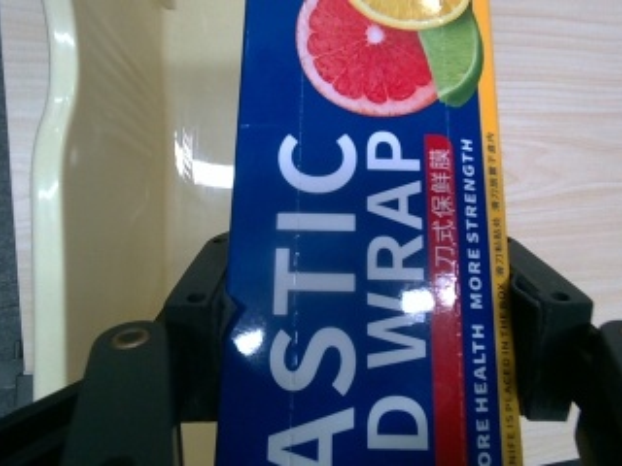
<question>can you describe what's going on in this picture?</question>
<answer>a black gripper is holding a printed package, mostly dark blue with big white letters and pictures of citrus fruit. behind it there's a cream-colored plastic bin or tray sitting on a light wood-grain surface.</answer>
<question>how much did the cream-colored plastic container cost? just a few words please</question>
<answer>can't tell from the photo</answer>
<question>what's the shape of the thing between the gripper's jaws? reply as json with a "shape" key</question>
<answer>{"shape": "long rectangular box"}</answer>
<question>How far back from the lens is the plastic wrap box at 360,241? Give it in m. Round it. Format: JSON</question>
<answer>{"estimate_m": 0.08}</answer>
